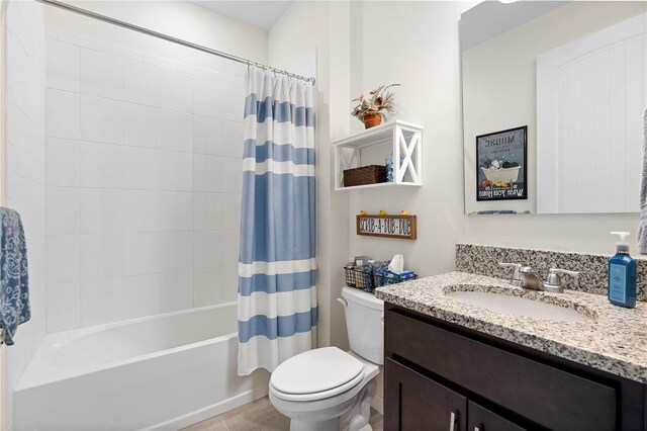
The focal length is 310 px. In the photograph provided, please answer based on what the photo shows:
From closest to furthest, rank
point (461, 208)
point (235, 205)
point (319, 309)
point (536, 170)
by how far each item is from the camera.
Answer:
point (536, 170) → point (461, 208) → point (319, 309) → point (235, 205)

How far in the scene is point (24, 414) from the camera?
4.38 feet

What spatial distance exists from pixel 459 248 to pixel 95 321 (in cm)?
225

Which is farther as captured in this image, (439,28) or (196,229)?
(196,229)

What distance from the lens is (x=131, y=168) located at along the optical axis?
2.14m

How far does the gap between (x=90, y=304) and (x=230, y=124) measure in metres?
1.61

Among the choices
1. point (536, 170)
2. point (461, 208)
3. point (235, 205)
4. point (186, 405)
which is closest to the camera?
point (536, 170)

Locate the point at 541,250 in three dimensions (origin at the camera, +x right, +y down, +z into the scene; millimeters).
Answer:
(815, 130, 1152)

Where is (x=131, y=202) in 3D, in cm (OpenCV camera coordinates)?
(-133, -9, 214)

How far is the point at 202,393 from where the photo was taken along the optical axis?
1.75m

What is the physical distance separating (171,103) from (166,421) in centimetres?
205

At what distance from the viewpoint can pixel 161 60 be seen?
7.38 feet

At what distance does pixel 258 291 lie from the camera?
1858 millimetres

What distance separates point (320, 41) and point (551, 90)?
1.42 metres

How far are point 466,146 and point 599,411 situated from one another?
1.06m

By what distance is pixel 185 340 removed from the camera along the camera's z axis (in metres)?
2.31

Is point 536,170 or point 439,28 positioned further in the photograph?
point 439,28

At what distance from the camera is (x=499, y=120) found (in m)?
1.28

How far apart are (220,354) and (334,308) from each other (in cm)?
73

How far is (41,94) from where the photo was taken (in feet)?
5.89

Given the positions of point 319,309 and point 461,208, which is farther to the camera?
point 319,309

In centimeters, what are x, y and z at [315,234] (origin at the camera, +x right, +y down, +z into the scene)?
(-5, 12, 204)

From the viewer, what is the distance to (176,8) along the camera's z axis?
7.60 ft
